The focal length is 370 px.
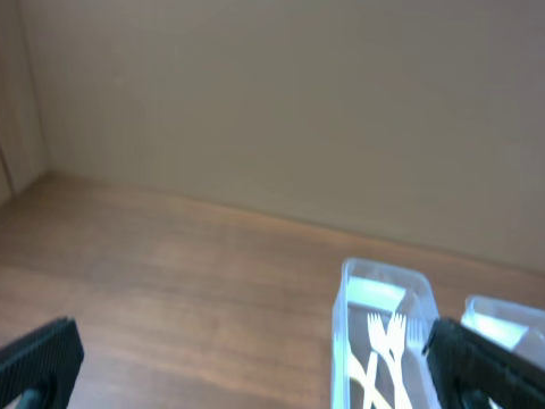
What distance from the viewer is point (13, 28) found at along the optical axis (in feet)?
2.065

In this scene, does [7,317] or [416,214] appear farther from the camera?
[416,214]

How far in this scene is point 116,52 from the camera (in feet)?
2.071

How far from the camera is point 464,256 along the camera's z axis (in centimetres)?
77.6

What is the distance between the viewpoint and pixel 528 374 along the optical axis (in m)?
0.066

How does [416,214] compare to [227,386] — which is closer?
[227,386]

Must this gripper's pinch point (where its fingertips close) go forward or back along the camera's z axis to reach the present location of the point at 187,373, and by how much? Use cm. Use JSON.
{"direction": "forward", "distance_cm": 39.0}

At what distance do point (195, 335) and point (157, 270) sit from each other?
142mm

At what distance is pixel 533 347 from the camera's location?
55.1 cm

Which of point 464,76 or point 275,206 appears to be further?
point 275,206

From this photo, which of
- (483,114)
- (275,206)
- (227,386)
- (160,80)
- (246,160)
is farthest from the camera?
(275,206)

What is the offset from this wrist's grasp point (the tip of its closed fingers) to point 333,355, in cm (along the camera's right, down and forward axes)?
(9.3, 18.5, 44.3)

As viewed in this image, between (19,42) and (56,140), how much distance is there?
0.194 meters

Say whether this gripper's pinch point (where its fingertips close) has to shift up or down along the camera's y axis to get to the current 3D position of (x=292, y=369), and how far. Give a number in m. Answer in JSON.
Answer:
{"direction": "down", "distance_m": 0.196}

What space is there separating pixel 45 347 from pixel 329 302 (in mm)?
577

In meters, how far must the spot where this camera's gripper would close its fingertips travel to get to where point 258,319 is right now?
0.497

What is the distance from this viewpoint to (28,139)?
2.381 ft

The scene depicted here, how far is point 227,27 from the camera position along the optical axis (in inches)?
22.83

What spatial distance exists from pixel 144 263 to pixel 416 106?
0.524 metres

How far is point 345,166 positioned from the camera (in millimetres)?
698

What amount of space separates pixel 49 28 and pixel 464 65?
2.258ft

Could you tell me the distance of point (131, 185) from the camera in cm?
79.5

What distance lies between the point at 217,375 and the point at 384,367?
238mm

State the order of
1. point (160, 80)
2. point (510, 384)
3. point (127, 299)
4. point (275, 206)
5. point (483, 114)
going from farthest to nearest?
point (275, 206) → point (160, 80) → point (483, 114) → point (127, 299) → point (510, 384)

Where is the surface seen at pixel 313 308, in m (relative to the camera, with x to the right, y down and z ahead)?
(0.067, 0.170, 0.606)

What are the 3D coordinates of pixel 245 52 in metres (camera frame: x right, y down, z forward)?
(-0.044, -0.247, 0.599)

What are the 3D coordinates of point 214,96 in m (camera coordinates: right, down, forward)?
(-0.104, -0.192, 0.652)
